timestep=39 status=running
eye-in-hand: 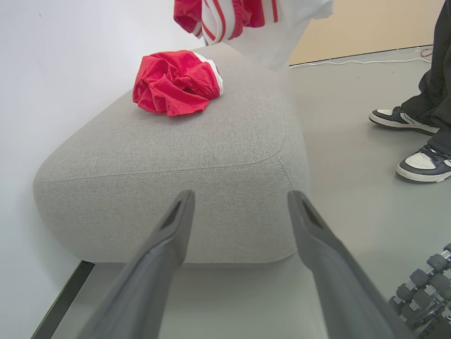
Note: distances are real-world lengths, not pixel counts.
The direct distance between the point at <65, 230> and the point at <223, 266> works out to 32.5 centimeters.
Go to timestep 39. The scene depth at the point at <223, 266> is 52.6 centimeters.
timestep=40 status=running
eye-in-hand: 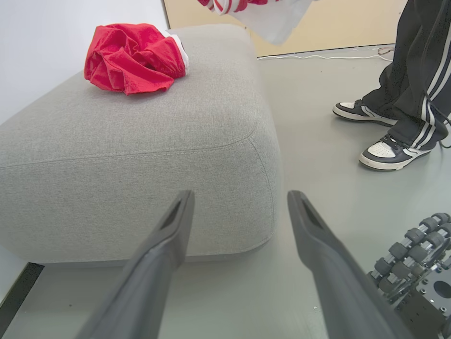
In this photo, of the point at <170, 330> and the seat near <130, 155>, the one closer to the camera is the seat near <130, 155>.
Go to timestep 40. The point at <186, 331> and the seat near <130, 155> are 33.6 centimeters apart.
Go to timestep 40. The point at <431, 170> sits 65.6 centimeters from the camera.
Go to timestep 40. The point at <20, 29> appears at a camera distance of 55.1 centimeters.
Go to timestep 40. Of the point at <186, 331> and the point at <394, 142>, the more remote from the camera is the point at <394, 142>.
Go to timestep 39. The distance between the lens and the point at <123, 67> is 81.3 centimeters.
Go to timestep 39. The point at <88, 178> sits 42.0 centimeters from the camera.
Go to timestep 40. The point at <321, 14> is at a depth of 151.1 centimeters.
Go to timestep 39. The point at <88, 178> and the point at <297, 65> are 168.9 centimeters apart.
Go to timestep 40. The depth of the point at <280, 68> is 152.4 centimeters.
